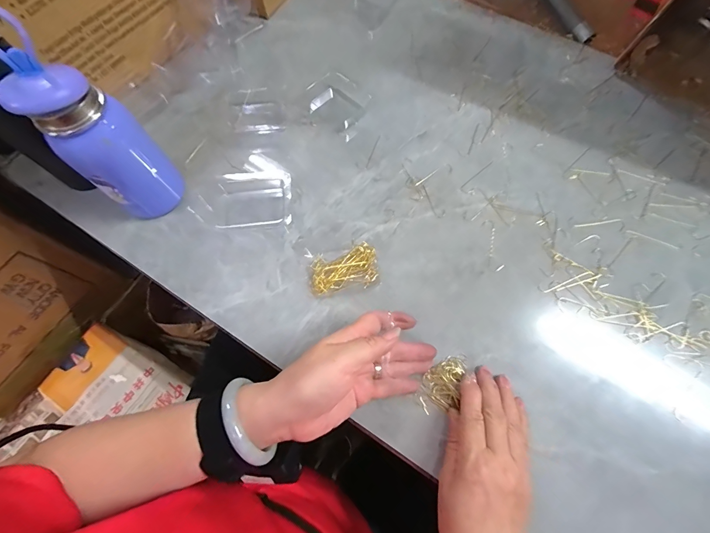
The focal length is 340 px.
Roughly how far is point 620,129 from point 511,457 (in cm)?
43.2

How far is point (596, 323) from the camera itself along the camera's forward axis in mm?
344

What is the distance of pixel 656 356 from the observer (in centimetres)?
32.9

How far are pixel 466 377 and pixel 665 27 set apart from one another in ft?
2.092

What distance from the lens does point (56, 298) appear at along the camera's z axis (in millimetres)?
613

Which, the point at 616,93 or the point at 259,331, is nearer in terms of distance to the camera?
the point at 259,331

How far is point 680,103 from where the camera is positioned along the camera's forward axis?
1.486ft

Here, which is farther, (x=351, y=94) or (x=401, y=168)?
(x=351, y=94)

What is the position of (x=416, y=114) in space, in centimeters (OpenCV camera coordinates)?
(8.3, -20.5, 45.9)

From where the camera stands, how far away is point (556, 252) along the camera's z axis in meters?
0.375

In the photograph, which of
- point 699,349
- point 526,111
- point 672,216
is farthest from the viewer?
point 526,111

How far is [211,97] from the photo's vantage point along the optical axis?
19.08 inches

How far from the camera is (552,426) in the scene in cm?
31.2

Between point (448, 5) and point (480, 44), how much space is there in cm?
10.0

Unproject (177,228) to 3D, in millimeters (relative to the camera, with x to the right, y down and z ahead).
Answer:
(-210, -45, 408)

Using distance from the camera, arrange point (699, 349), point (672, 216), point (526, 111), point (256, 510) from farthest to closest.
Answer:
point (526, 111) > point (672, 216) > point (699, 349) > point (256, 510)

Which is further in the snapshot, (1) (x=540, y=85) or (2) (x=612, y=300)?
(1) (x=540, y=85)

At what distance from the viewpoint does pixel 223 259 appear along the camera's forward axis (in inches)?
15.41

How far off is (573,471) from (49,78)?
0.546 m

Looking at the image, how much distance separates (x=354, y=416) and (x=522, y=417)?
15.0 centimetres

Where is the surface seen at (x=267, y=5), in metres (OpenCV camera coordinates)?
(-0.135, -0.404, 0.535)

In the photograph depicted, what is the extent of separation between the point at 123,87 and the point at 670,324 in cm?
72.9

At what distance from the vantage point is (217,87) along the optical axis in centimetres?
49.2
